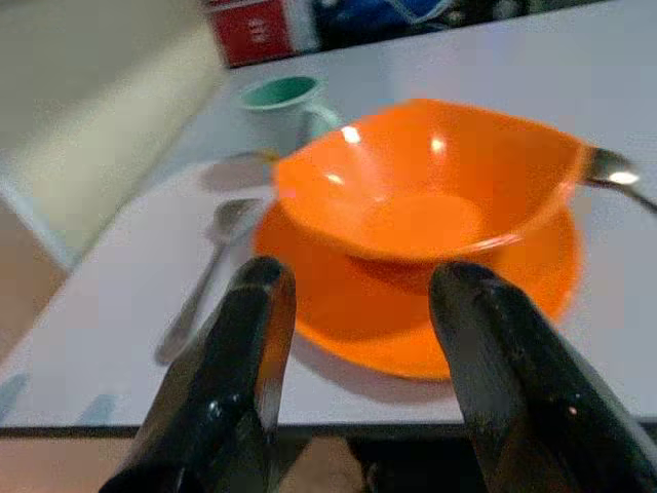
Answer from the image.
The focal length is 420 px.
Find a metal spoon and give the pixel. (x=200, y=283)
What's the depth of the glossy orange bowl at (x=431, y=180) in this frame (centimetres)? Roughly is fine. About 34 cm.
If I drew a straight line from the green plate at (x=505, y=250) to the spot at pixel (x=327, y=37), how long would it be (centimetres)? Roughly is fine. There isn't a green plate in this view.
